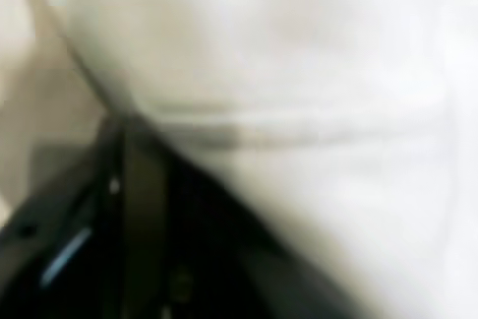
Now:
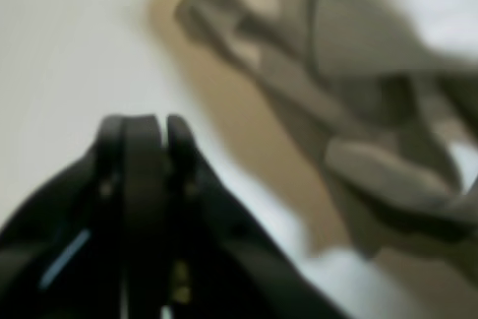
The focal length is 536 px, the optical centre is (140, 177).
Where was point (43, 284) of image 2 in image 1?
on the gripper
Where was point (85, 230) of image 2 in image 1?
on the gripper
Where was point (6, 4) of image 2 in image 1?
out of view
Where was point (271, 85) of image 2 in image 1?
out of view
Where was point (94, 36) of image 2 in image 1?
out of view
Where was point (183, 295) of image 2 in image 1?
on the gripper
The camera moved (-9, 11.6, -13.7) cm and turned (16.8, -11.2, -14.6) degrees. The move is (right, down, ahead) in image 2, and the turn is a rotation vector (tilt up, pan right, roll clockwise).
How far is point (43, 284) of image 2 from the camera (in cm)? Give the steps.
In image 1: it moves with the camera, so can't triangulate
Depth ≈ 7.8 cm
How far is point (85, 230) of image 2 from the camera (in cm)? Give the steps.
In image 1: it moves with the camera, so can't triangulate
Depth ≈ 8.9 cm
